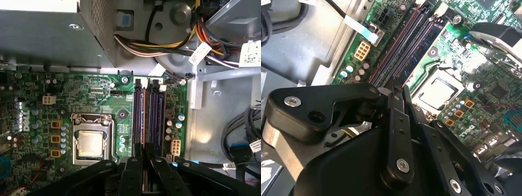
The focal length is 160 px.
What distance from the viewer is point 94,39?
0.294ft

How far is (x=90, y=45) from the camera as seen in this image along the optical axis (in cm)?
10.1

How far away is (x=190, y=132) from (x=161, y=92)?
7.9cm

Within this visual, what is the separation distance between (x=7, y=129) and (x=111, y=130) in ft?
0.436

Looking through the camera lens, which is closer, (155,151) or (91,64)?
(155,151)

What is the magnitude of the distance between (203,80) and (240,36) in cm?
6.2

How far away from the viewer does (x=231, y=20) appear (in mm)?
142

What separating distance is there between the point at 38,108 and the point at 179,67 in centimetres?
18.7

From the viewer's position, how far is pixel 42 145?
20.5 cm

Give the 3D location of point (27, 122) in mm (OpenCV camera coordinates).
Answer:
(-131, 29, 203)

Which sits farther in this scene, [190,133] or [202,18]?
[190,133]

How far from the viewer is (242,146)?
213 mm

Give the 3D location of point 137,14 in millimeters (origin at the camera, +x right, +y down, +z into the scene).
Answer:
(8, -109, 205)

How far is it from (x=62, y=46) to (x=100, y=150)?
13.9 centimetres

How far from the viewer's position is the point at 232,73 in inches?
5.35

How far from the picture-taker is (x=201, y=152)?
226 mm

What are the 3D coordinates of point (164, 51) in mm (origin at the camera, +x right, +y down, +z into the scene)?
(41, -59, 198)

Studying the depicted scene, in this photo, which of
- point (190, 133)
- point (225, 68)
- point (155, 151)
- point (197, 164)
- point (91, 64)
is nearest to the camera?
point (197, 164)

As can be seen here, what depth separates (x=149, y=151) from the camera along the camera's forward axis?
136mm

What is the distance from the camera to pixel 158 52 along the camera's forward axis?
0.200 m

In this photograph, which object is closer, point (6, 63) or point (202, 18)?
point (202, 18)

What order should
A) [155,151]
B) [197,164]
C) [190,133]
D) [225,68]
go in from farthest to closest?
[190,133] → [225,68] → [155,151] → [197,164]

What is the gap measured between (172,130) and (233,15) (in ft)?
0.436
